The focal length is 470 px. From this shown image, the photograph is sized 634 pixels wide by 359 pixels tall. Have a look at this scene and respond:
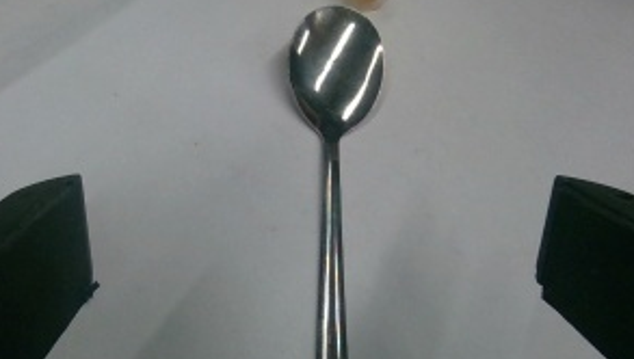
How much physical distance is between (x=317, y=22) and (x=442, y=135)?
6.3 cm

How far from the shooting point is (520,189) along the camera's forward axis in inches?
6.74

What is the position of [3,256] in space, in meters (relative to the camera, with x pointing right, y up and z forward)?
(-0.041, -0.010, 0.057)

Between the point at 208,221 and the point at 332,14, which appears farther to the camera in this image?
the point at 332,14

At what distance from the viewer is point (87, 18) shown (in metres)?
0.180

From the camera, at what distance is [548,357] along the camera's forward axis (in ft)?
0.449

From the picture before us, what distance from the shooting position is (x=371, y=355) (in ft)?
0.416

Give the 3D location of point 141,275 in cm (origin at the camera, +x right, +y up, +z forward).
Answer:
(-4.8, -2.6, 12.6)

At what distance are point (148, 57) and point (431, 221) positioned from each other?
119 millimetres

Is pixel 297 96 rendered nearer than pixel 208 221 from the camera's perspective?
No

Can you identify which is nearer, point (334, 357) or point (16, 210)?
point (16, 210)

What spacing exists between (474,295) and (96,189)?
117 mm

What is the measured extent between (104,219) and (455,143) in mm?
124

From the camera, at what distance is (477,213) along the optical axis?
161 millimetres

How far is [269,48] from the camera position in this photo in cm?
18.9

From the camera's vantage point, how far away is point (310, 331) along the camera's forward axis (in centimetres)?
12.7

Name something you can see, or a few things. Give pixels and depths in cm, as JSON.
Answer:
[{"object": "metal spoon", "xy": [334, 72], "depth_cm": 17.2}]

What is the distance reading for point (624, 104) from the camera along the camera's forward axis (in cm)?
21.0
